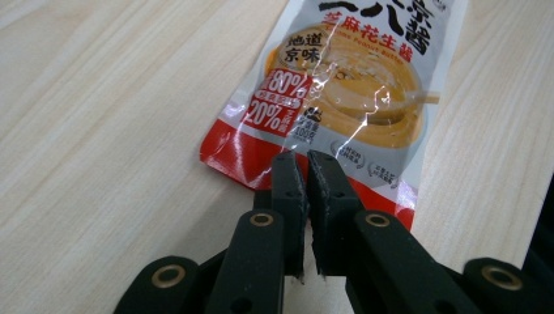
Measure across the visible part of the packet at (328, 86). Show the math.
Physical span ≈ 9.4 cm
Edge pixels: (253, 68), (434, 113)
Span in pixels = √((434 − 253)² + (113 − 68)²) = 187 px
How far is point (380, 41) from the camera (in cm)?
13.3
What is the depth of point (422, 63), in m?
0.14
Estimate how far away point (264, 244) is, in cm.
6.1
